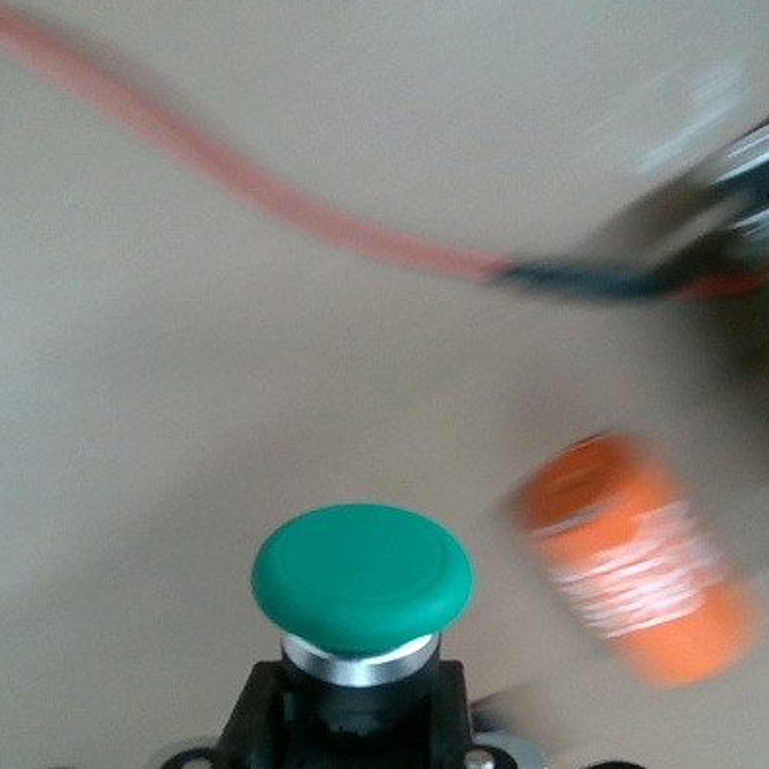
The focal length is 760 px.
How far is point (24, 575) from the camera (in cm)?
28.1
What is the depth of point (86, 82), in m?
0.225
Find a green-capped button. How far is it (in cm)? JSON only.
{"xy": [364, 577], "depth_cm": 13.4}
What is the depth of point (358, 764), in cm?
13.4
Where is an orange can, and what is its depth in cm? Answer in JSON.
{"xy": [604, 517], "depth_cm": 23.4}
